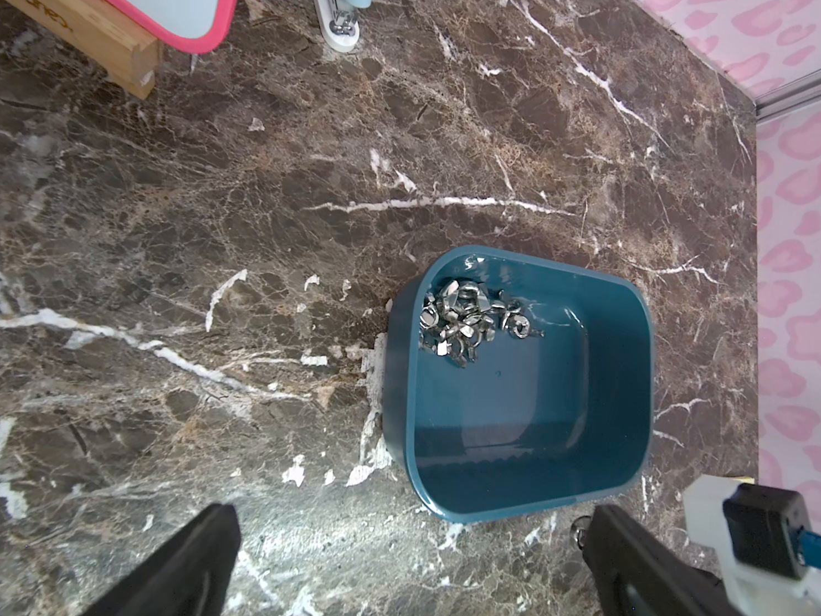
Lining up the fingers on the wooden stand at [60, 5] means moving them 14.7 cm left and 12.6 cm up.
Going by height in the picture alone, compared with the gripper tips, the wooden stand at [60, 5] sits higher.
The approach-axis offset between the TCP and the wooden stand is 13.1 cm.
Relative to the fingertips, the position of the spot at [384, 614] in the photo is lower.
